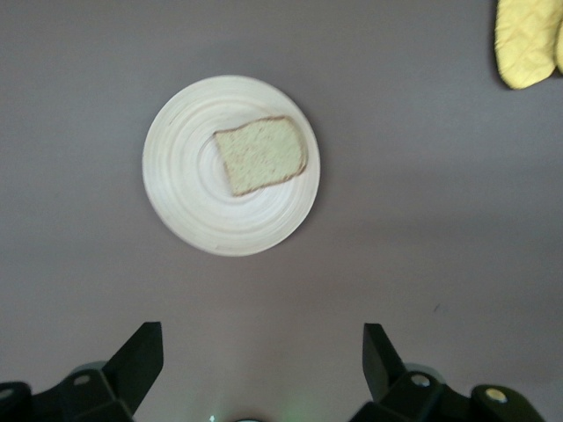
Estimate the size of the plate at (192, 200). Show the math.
True size ≈ 31.4 cm
Opposite edges: (231, 76), (231, 255)
Size in pixels = 255 - 76 = 179 px
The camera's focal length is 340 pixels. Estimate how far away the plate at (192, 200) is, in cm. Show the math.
Distance from the camera = focal length · true size / size in pixels = 340 · 31.4 / 179 = 59.6 cm
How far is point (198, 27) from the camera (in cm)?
57.5
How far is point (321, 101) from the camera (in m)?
0.59
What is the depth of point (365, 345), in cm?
14.8
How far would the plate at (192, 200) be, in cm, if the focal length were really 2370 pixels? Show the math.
Distance from the camera = focal length · true size / size in pixels = 2370 · 31.4 / 179 = 415.7 cm
